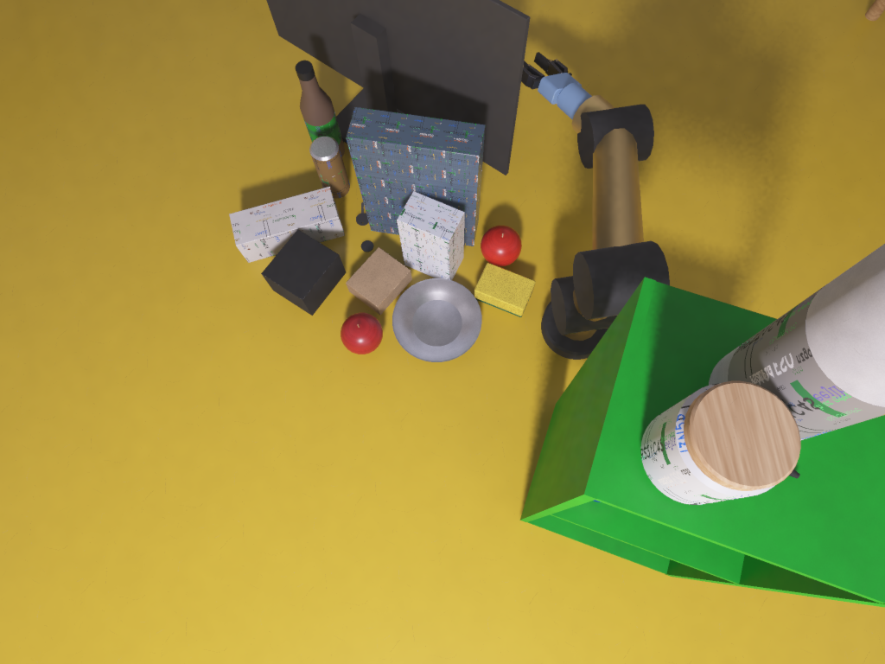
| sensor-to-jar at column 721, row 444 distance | 40.0 cm |
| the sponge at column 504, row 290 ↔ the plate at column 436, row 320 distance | 13.5 cm |
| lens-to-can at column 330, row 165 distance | 110.3 cm |
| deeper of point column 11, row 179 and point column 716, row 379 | Point column 11, row 179 |
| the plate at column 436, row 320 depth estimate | 111.4 cm |
